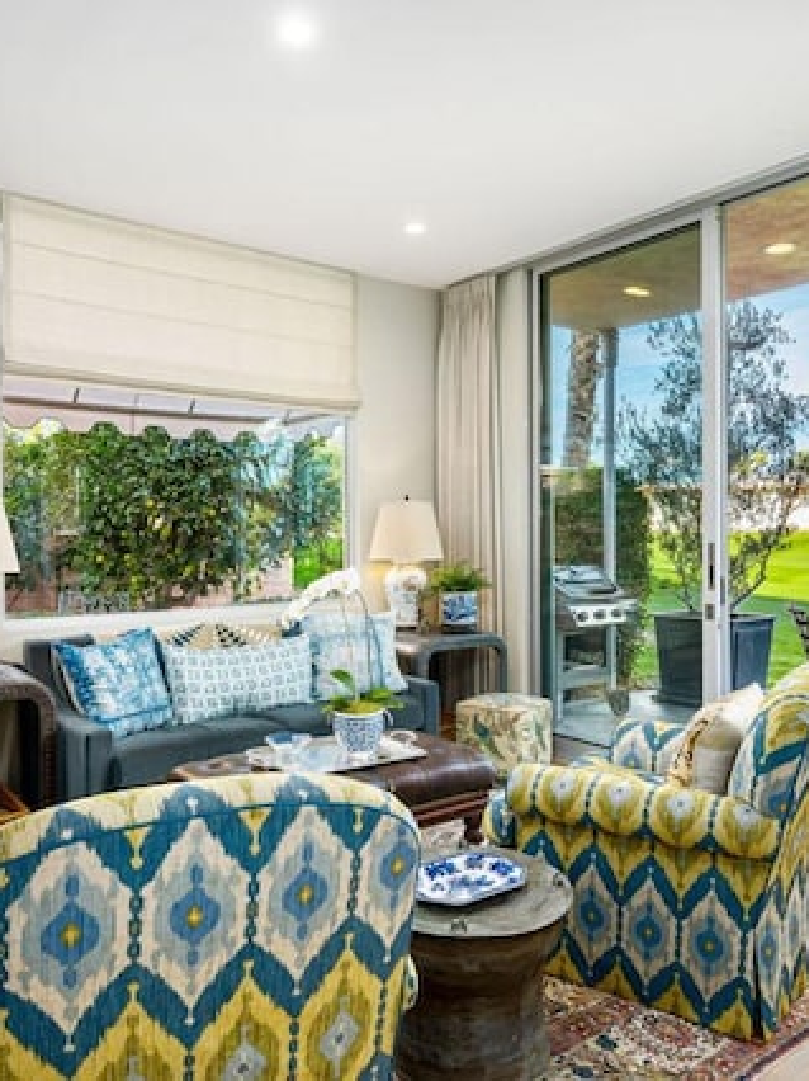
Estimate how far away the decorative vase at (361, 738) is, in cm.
306.2
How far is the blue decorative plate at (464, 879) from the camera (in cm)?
211.8
